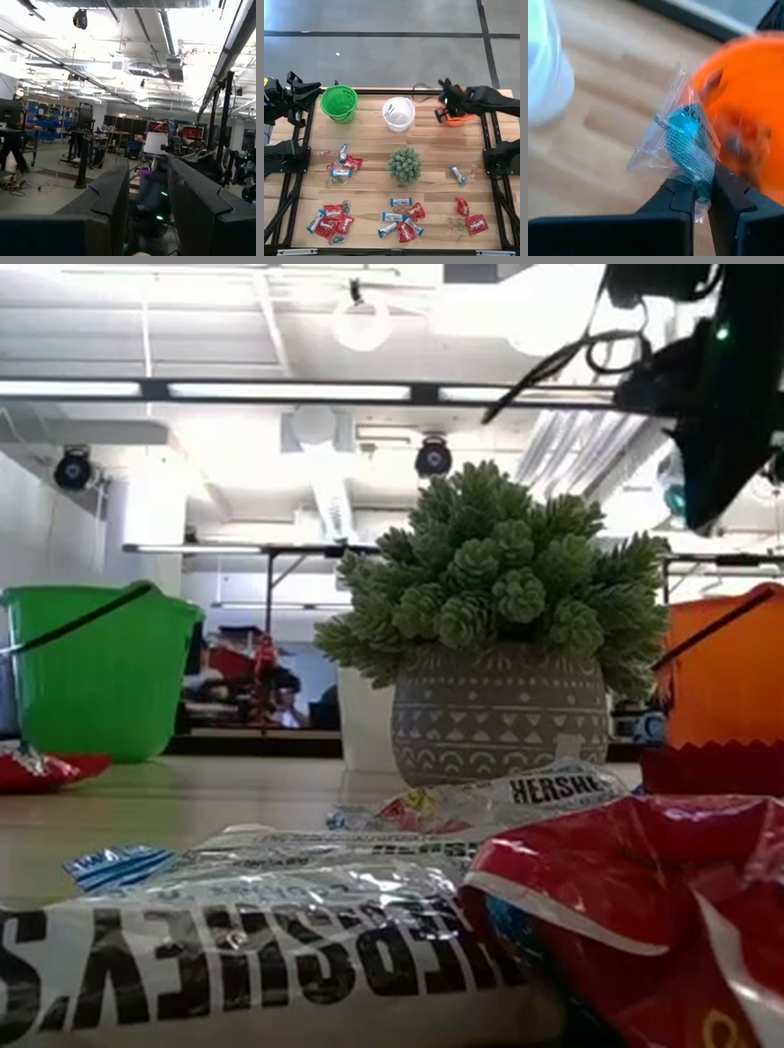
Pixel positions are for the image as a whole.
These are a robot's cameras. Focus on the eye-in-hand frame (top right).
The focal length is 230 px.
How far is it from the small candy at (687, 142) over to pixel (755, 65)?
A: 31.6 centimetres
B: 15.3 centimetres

B

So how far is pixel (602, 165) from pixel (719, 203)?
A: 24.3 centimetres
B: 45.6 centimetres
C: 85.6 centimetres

A

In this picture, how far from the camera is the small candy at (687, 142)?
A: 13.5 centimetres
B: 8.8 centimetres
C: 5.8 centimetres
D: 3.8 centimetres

B

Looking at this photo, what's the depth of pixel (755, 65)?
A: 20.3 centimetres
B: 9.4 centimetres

A

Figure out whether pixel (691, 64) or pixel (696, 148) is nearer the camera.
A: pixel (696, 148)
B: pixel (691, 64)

A

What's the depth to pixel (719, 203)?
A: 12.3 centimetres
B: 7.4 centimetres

B

